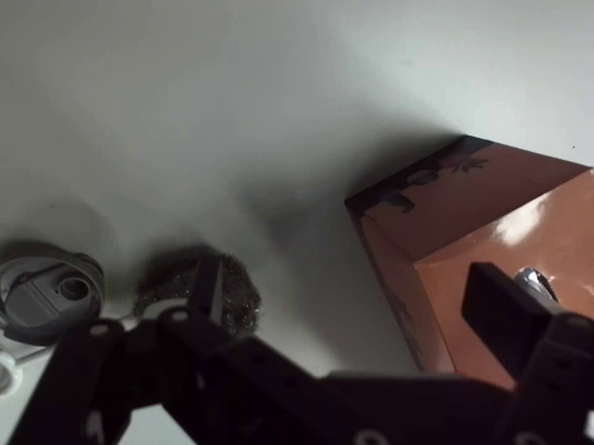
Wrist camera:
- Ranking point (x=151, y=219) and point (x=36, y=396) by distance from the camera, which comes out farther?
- point (x=151, y=219)
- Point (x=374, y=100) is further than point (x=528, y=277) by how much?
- 7.1 cm
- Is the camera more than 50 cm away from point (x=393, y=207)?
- nope
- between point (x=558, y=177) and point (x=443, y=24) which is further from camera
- point (x=443, y=24)
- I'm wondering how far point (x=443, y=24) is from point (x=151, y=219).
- 26.6 cm
